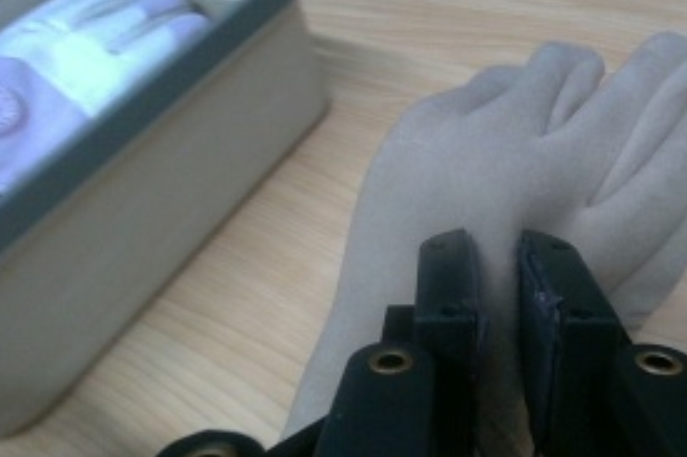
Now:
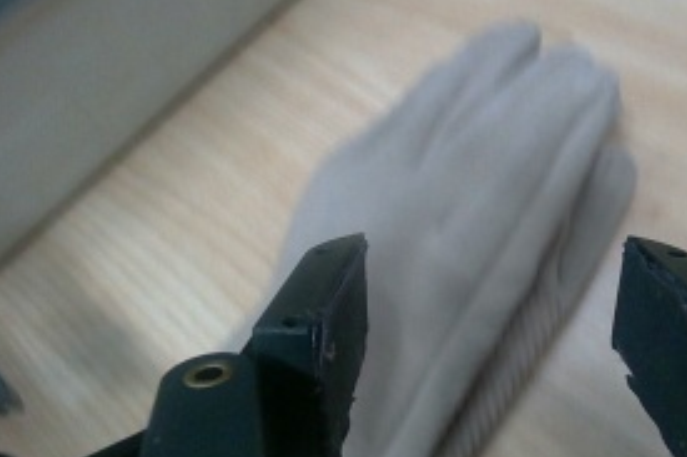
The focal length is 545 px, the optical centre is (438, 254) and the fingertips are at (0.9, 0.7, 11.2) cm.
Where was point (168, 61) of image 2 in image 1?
[206, 199]
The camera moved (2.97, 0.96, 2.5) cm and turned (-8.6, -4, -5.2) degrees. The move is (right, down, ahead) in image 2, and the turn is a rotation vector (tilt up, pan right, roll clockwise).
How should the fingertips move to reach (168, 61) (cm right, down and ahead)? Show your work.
Same point in image 1: (206, 199)
Lens distortion: small
Without the rotation = (206, 199) rotated by (8.6, 4, 5.2) degrees = (253, 98)
Shift in x = 253 - 168 = 85 px
Pixels from centre = 253 - 438 = -185 px
Depth = (focal length · move right - pixels from centre · move ahead) / shift = (545 · 2.97 - (-185) · 2.5) / 85 = (1618.65 - (-462.5)) / 85 = 2081.15 / 85 = 24.5 cm
Right of the camera ≈ -12.3 cm
Down from the camera ≈ -8.8 cm
From the fingertips = (right, down, depth) - fingertips = (-12.3, -8.8, 24.5) - (0.9, 0.7, 11.2) = (-13.2, -9.5, 13.3) cm
Is that point where the fingertips would close? no
